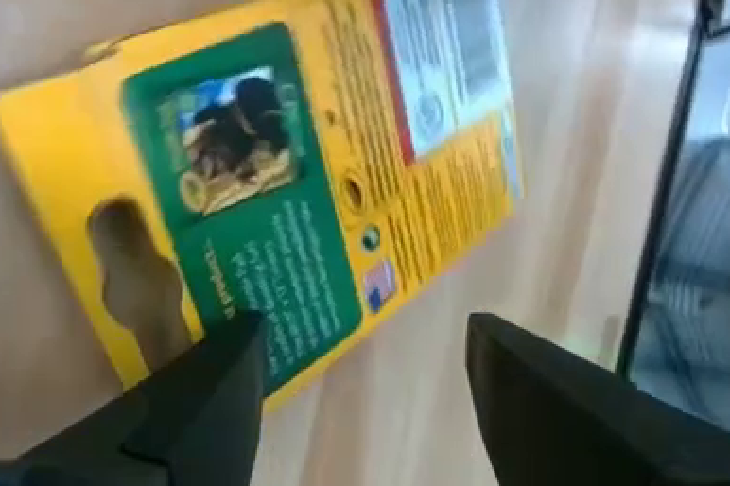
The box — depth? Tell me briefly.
I'd estimate 11.6 cm.

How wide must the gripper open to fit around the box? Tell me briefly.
7.5 cm

